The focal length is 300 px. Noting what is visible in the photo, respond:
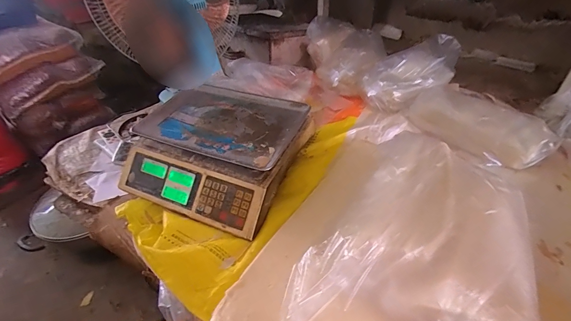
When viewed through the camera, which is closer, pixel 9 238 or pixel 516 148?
pixel 516 148

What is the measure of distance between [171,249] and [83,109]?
1371 mm

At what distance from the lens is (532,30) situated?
3.345 feet

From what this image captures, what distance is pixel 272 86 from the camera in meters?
0.895

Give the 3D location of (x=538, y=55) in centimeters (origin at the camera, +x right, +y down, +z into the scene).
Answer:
(87.0, -36.4, 103.8)

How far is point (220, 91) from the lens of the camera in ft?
2.494

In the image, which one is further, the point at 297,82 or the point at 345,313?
the point at 297,82

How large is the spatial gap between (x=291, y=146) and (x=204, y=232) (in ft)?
0.784

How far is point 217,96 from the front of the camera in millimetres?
741

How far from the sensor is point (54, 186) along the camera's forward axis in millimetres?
793

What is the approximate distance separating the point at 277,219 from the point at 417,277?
27.3 cm

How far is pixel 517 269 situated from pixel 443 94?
0.503 meters

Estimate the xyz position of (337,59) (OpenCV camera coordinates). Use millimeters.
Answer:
(156, -303, 903)

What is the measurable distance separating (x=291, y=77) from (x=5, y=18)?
4.269 feet

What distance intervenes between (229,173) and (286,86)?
1.373 ft

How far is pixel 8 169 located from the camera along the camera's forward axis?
1.443m

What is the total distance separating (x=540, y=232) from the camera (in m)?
0.540

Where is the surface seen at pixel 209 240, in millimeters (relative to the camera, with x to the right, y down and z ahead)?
(-140, 147, 557)

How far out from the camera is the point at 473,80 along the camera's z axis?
1020 millimetres

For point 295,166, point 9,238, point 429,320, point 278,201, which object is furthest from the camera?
point 9,238

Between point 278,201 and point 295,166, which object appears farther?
point 295,166

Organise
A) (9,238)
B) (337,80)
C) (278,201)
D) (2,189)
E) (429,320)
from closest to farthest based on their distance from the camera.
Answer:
(429,320), (278,201), (337,80), (9,238), (2,189)

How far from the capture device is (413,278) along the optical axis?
1.151 feet
